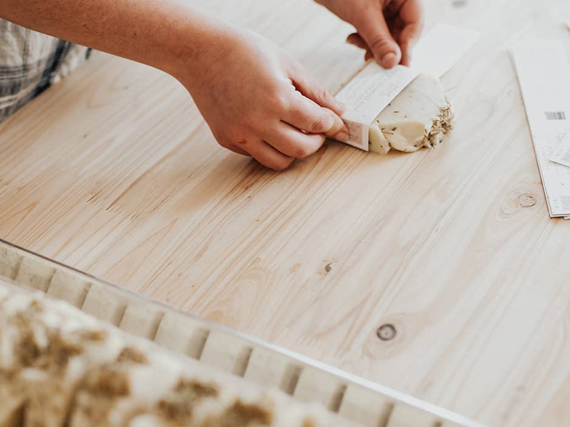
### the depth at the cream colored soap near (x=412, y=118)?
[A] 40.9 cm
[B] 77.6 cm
B

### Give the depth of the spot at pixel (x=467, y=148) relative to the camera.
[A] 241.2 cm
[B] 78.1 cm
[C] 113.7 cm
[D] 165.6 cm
B

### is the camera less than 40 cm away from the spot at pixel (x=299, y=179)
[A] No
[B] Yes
A

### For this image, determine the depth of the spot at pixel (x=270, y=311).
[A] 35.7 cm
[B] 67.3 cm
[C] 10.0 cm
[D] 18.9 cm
B

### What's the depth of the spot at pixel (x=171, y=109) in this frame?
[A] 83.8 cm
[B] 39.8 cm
A

